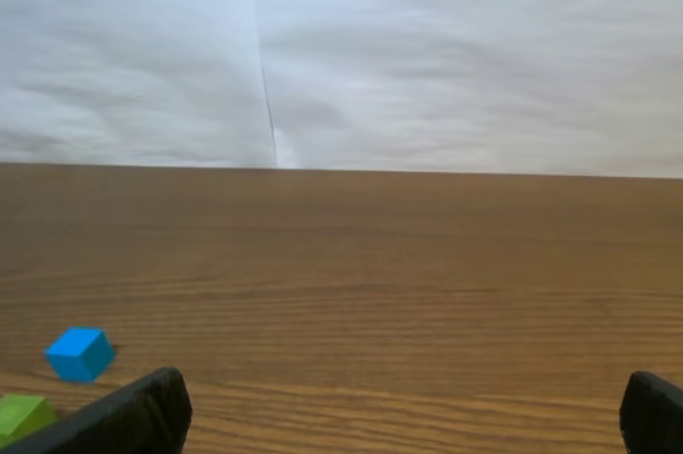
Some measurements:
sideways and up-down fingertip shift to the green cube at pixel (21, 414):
22.6 centimeters left, then 13.5 centimeters down.
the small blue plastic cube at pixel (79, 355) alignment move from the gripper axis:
22.6 centimeters left, then 13.5 centimeters down.
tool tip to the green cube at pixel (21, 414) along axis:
11.1 centimeters.
